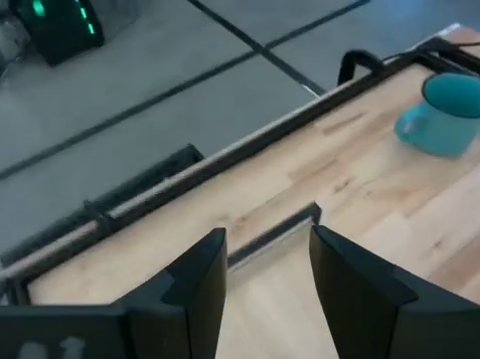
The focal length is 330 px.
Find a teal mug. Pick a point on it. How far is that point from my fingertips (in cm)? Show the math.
Where the fingertips would meet: at (267, 241), depth ≈ 11.0 cm
Teal mug: at (451, 114), depth ≈ 47.8 cm
Forward = object depth - fingertip depth = 47.8 - 11.0 = 36.8 cm
Right of the fingertips ≈ 30.7 cm
Down from the fingertips ≈ -12.3 cm
Distance = √(forward² + right² + down²) = √(36.8² + 30.7² + (-12.3)²) = 49.5 cm
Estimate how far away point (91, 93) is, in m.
2.197
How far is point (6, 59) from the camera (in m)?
2.518
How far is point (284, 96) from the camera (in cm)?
198.5
